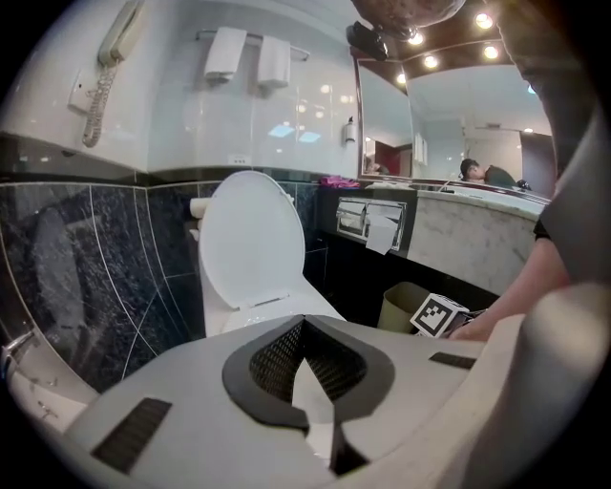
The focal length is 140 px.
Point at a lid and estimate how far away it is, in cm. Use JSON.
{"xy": [251, 237], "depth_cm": 46.0}
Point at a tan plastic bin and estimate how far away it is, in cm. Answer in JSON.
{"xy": [404, 299], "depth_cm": 71.5}
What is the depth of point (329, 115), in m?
0.689
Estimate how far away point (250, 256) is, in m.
0.461
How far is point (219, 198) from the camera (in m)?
0.397
